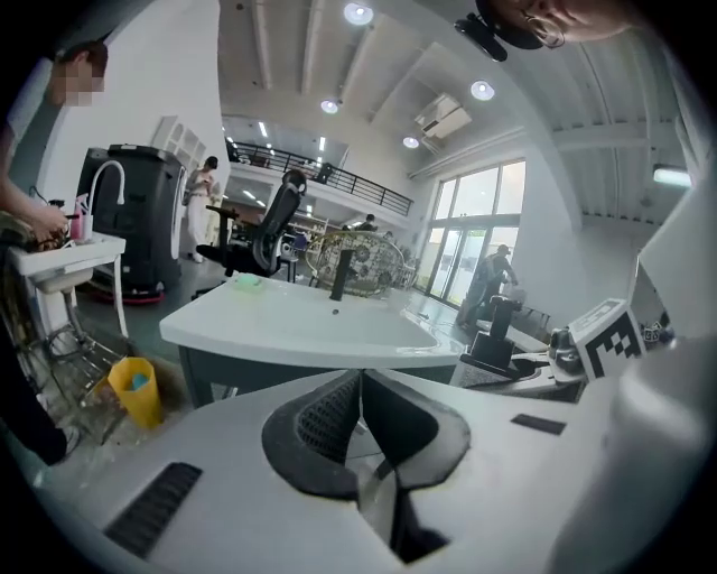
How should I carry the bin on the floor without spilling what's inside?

Hold the rim and keep it upright

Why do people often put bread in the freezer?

Freezing bread keeps it from going stale or mouldy for longer.

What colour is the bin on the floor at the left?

Yellow

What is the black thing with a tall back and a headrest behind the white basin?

An office chair

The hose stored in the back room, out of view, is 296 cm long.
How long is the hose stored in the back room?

The hose in the back room is 296 cm long.

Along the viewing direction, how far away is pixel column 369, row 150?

4.98 m

